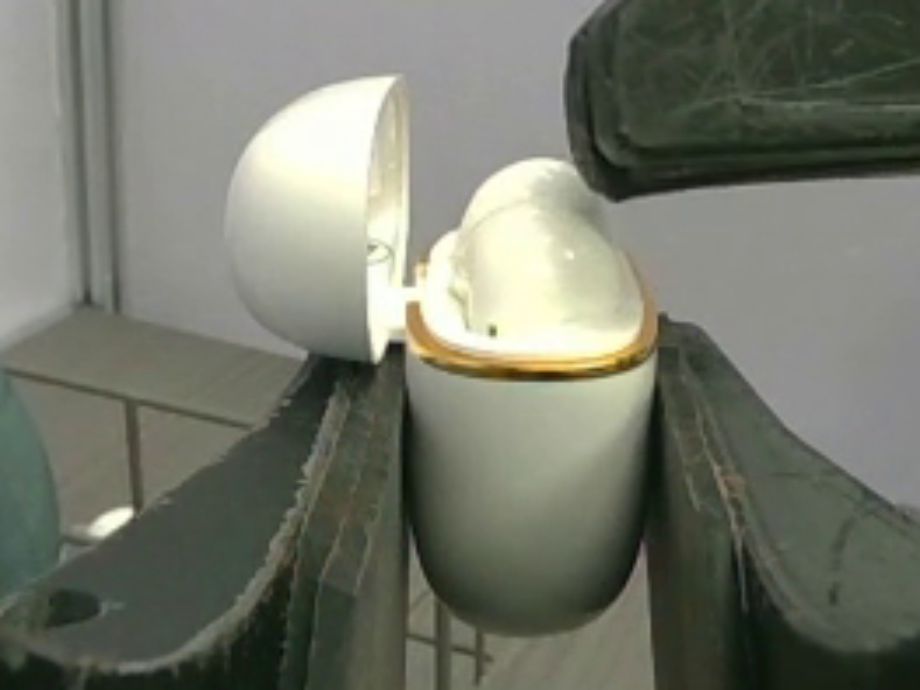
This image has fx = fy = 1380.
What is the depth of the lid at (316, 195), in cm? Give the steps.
Actual span ≈ 2.2 cm
Edges: (316, 92), (316, 352)
Span in the image = 352 − 92 = 260 px
Depth = focal length × actual span / span in the image = 1380 × 2.2 / 260 = 11.7 cm
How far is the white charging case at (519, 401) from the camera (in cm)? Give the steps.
Actual span ≈ 5.1 cm
Edges: (317, 92), (629, 569)
Span in the image = √((629 − 317)² + (569 − 92)²) = 570 px
Depth = focal length × actual span / span in the image = 1380 × 5.1 / 570 = 12.3 cm
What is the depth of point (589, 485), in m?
0.12
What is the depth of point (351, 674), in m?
0.08
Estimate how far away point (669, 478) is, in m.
0.10
